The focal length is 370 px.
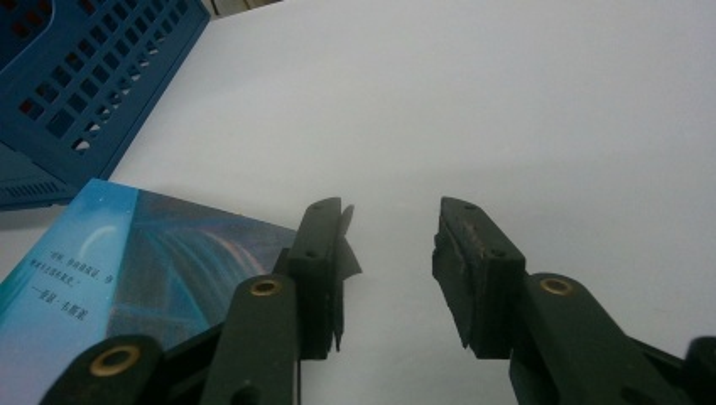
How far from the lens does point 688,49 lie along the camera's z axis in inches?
7.51

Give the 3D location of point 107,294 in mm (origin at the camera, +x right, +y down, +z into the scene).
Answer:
(-115, 42, 168)

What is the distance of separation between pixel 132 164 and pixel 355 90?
188 millimetres

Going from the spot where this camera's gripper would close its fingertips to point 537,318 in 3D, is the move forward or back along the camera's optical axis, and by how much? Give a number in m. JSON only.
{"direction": "back", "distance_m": 0.051}

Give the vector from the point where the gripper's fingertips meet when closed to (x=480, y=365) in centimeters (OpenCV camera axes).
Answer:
(3.7, 5.4, 2.5)

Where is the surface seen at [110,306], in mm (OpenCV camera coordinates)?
(-110, 46, 163)

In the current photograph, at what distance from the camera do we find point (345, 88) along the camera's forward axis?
262mm

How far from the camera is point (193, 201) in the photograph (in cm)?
24.2

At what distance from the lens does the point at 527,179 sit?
0.176 meters

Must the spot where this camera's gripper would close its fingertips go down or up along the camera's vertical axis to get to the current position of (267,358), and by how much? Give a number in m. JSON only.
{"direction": "down", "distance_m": 0.017}

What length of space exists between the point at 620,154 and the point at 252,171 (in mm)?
204

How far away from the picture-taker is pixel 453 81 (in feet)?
0.758

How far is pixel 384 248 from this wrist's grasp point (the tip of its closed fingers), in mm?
68

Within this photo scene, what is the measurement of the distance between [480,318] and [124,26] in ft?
1.222

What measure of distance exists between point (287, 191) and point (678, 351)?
186 mm

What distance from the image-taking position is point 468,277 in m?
0.078

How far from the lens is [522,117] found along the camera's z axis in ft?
0.650

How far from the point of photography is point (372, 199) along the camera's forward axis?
197mm

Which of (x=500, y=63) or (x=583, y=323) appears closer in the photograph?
(x=583, y=323)

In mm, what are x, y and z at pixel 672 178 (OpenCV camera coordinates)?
(134, -11, 155)

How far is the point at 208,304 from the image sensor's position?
15.0cm

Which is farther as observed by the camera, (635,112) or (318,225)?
(635,112)

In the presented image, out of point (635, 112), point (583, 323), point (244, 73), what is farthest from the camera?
point (244, 73)

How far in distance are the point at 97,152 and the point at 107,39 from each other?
96 mm

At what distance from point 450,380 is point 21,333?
19.5cm

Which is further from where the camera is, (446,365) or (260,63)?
(260,63)

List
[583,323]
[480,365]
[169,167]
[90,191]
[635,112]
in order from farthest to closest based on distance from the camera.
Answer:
[169,167] > [90,191] > [635,112] > [480,365] > [583,323]
